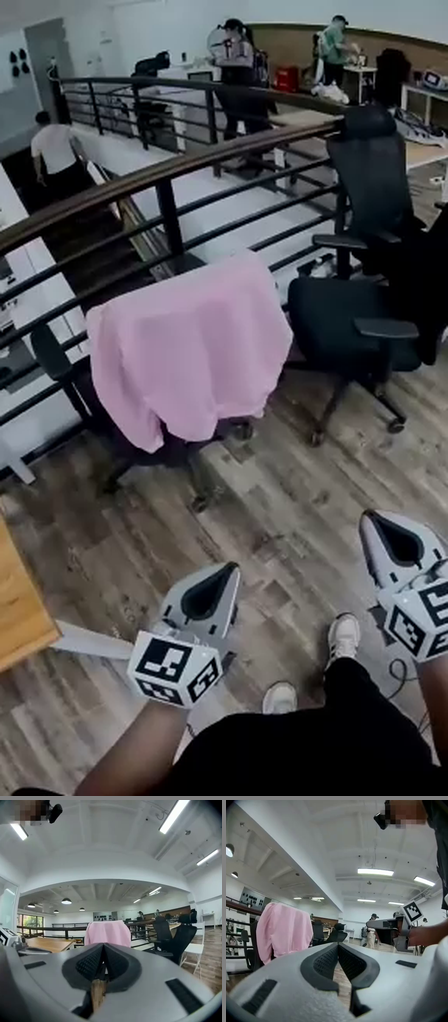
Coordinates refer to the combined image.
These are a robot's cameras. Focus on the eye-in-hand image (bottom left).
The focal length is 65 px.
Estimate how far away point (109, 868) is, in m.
1.714
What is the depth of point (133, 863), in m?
1.838
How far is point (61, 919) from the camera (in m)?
5.820
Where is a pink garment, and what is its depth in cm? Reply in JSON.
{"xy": [108, 932], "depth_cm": 52.9}
